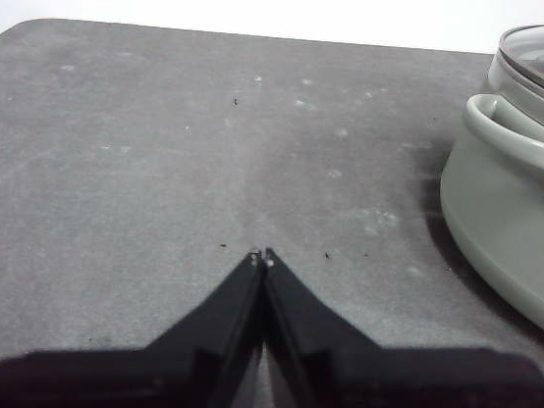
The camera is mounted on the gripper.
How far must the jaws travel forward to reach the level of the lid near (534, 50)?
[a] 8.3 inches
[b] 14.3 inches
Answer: [a] 8.3 inches
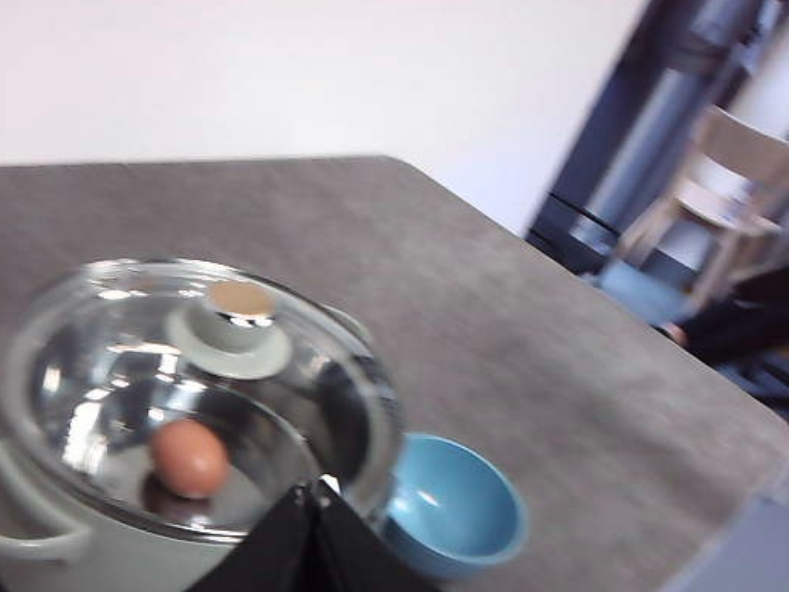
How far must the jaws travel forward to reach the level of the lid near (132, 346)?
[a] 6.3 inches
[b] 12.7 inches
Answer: [b] 12.7 inches
